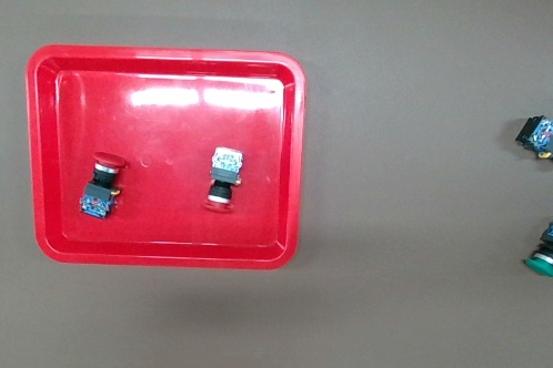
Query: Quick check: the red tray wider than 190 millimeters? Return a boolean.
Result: True
